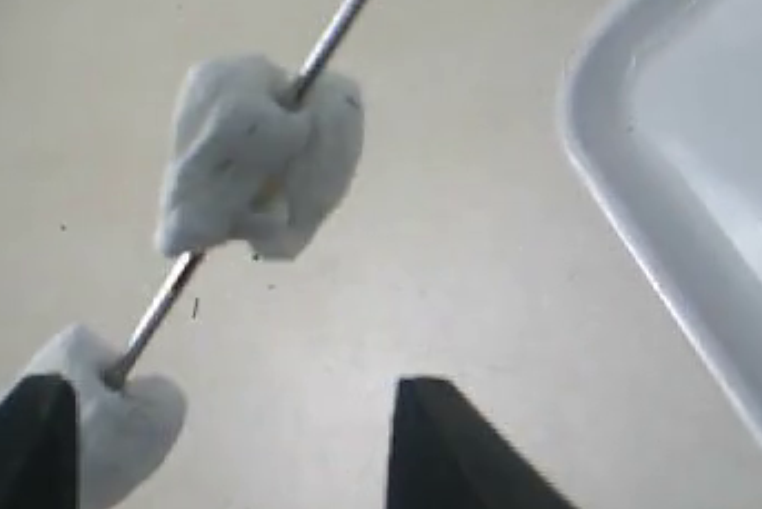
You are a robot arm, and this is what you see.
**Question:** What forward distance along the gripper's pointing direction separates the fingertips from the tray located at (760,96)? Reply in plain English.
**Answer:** The forward distance from the fingertips along the tool axis to the tray located at (760,96) is 16.2cm.

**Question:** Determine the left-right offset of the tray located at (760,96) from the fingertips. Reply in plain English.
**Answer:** The lateral offset of the tray located at (760,96) from the gripper fingertips is 13.3cm right.

